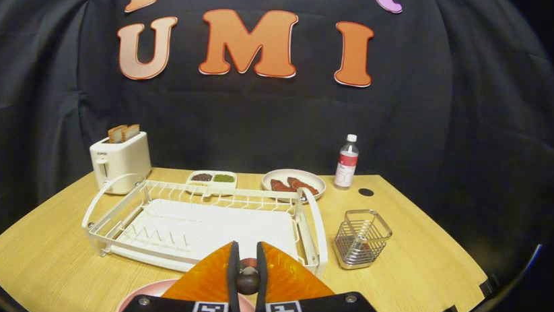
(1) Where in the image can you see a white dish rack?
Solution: [206, 222]
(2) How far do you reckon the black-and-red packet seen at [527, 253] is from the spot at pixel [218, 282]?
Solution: Not visible.
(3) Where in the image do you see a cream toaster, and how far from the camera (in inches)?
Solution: [120, 162], 18.3 in
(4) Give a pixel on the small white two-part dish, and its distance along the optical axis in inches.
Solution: [211, 178], 26.1 in
